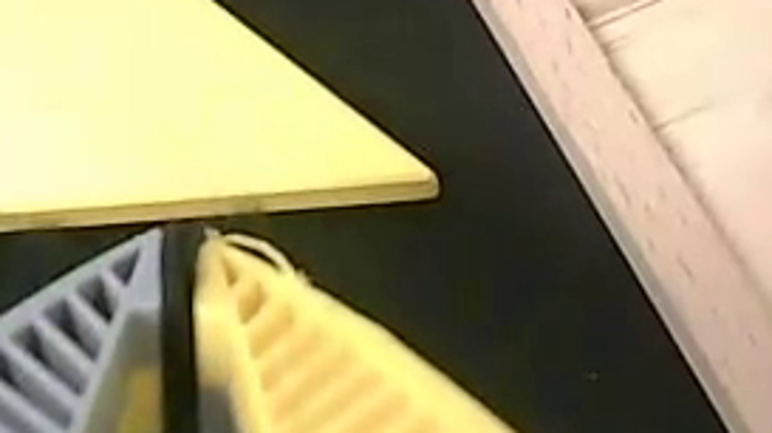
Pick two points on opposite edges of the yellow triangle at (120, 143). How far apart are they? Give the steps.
Real size ≈ 3.8 cm
Opposite edges: (58, 225), (224, 10)
Size in pixels = √((224 − 58)² + (225 − 10)²) = 272 px
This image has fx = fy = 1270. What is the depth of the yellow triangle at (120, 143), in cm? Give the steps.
Depth = focal length × real size / size in pixels = 1270 × 3.8 / 272 = 17.7 cm
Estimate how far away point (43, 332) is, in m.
0.112
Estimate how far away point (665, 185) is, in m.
0.161
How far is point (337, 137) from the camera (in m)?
0.172
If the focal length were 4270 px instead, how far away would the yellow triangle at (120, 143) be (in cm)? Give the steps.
Depth = focal length × real size / size in pixels = 4270 × 3.8 / 272 = 59.7 cm
